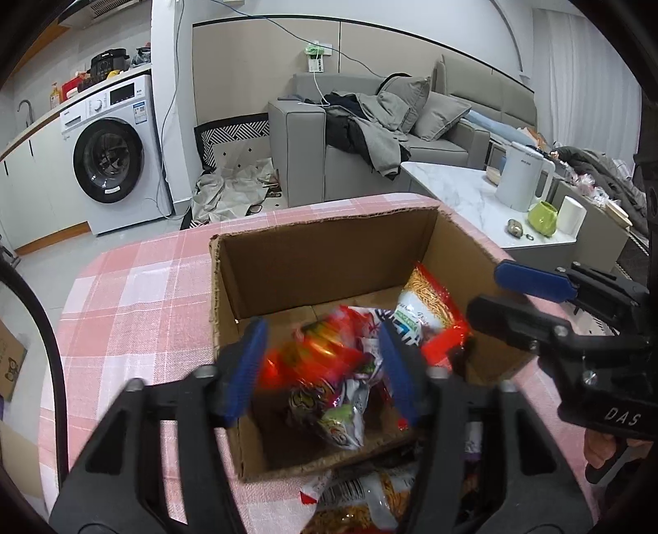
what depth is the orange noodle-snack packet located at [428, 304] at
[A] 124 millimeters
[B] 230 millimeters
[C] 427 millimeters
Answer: B
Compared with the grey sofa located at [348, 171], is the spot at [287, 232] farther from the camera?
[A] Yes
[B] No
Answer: B
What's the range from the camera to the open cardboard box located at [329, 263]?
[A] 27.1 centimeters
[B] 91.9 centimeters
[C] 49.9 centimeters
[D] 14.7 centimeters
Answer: A
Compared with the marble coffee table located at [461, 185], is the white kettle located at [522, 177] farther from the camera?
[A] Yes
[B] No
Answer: B
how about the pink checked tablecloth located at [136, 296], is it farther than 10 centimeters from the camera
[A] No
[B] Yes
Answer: B
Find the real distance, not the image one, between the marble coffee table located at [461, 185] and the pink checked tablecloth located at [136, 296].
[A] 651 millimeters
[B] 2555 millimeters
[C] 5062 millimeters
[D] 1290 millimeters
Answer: D
